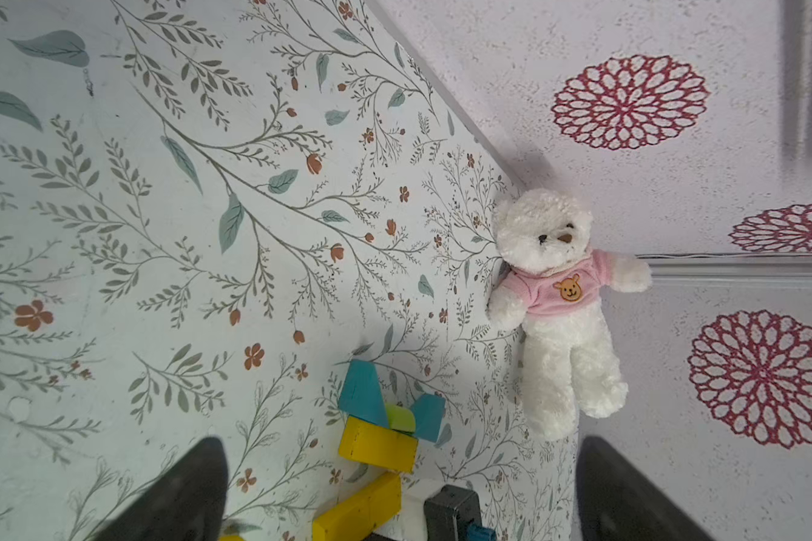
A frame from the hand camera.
Input: What's the distance to the yellow bar located at (369,509) from the camera position? No need to be exact. Tell me briefly.
Output: 35 cm or so.
Input: In end-effector terms, how much left/right and up/down until the tool tip points at the yellow bar located at (369,509)? No need to be exact. Reply in plain English.
Output: Needs 3 cm left and 27 cm down to point at the yellow bar located at (369,509).
